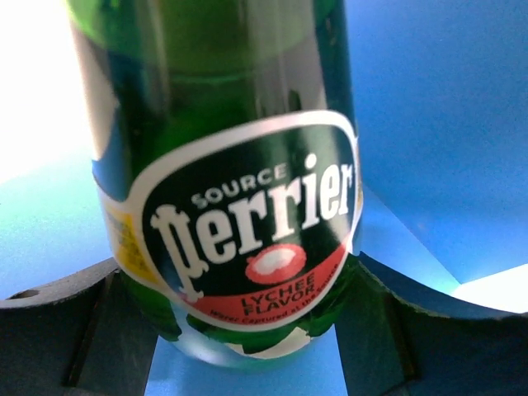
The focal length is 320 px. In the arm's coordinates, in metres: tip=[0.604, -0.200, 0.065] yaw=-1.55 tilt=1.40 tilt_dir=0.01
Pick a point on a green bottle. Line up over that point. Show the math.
Green bottle: pixel (219, 99)
Where the gripper would land: (249, 238)
Error right in the image ≈ -0.011 m
Error up in the image ≈ -0.013 m (measured parallel to the ground, though from here the point appears above the landing spot)
Image right, in the arm's axes = (cos(yaw), sin(yaw)) = (cos(-1.55), sin(-1.55)) = (0.021, -1.000)
Image up, in the arm's axes = (-sin(yaw), cos(yaw)) = (1.000, 0.021)
Move = error right × image right + error up × image up = -0.011 × (0.021, -1.000) + (-0.013) × (1.000, 0.021) = (-0.013, 0.011) m
Goal = tip + move = (0.604, -0.200) + (-0.013, 0.011) = (0.591, -0.189) m
Length of the move = √((-0.013)² + 0.011²) = 0.017 m
Lined up to begin with (within 0.02 m)? 0.017 < 0.02, so yes
